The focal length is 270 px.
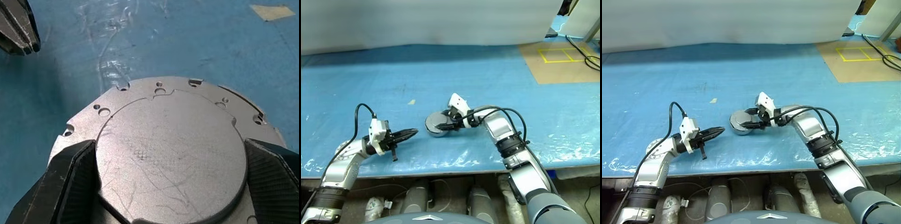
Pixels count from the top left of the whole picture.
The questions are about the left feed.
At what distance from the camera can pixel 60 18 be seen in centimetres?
26.1

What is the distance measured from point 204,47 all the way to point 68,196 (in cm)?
17.1

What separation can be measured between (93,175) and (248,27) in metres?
0.180

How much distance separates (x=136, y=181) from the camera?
0.288 ft

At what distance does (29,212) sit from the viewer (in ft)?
0.200

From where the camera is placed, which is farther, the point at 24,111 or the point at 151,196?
the point at 24,111

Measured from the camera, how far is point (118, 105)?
0.116 meters

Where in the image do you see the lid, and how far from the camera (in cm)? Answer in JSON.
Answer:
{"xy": [173, 176], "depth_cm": 8.9}

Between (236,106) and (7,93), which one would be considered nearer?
(236,106)

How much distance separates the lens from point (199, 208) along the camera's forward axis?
82 millimetres

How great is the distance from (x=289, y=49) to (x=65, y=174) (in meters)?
0.183

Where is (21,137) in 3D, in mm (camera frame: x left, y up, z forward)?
(86, -17, 177)

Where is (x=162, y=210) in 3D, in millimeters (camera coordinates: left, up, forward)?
(-4, -30, 81)

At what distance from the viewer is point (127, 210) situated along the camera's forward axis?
81 mm

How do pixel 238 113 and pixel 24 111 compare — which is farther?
pixel 24 111

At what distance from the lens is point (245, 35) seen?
21.0cm

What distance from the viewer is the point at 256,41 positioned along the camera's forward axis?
20.5 centimetres

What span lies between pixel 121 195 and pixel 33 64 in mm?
177
